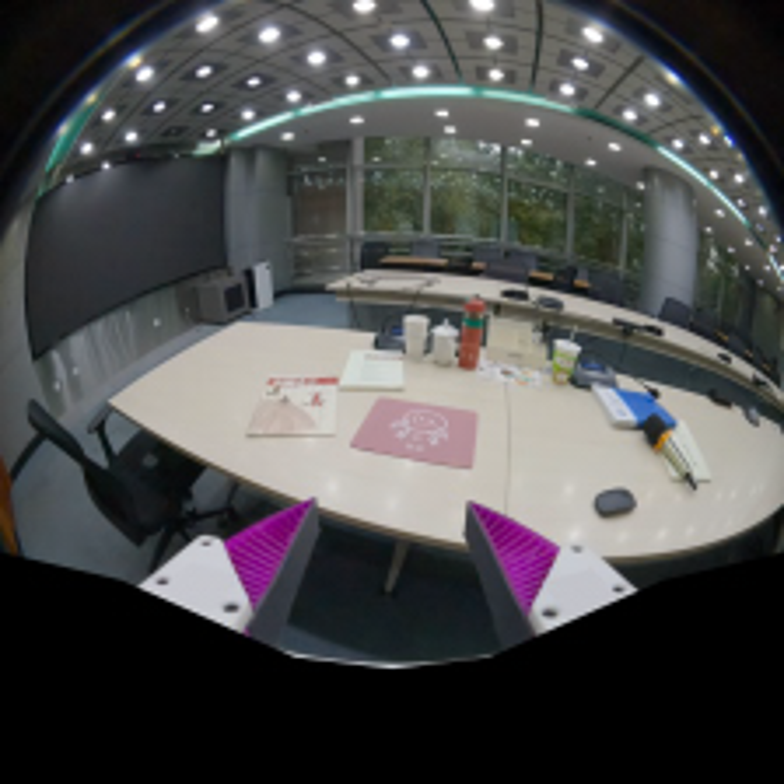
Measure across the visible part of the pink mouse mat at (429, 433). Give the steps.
True size ~ 25.7 cm
Edge pixels: (365, 422), (475, 441)
Size in pixels = sqrt((475 - 365)**2 + (441 - 422)**2) = 112 px
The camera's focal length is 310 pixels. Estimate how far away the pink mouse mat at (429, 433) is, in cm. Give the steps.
Depth = focal length * true size / size in pixels = 310 * 25.7 / 112 = 71.1 cm
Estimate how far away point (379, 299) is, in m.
2.181
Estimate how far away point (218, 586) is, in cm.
6.9
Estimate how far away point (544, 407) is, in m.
0.782
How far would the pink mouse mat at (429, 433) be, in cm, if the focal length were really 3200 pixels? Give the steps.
Depth = focal length * true size / size in pixels = 3200 * 25.7 / 112 = 734.3 cm
